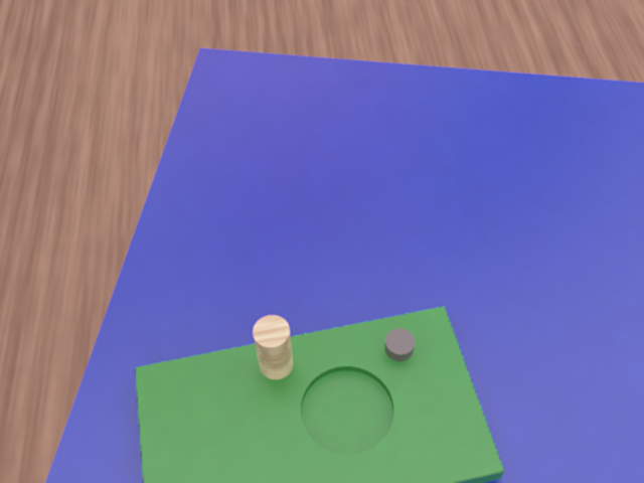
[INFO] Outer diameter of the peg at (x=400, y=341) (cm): 1.4 cm
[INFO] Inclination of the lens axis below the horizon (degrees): 54°
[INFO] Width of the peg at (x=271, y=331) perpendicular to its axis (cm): 1.6 cm
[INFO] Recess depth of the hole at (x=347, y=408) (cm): 0.5 cm
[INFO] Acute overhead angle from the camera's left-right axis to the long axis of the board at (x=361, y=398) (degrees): 12°
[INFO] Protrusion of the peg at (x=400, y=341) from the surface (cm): 0.7 cm
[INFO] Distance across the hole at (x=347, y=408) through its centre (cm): 4.3 cm
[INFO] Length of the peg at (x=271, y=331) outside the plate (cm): 3.2 cm
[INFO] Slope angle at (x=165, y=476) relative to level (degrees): 0°
